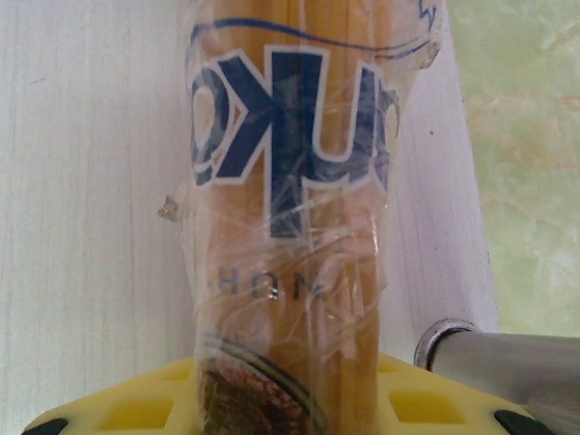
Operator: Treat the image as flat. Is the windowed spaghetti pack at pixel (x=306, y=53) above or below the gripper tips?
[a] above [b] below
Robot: [a] above
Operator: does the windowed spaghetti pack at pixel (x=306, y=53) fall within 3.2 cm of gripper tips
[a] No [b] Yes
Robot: [a] No
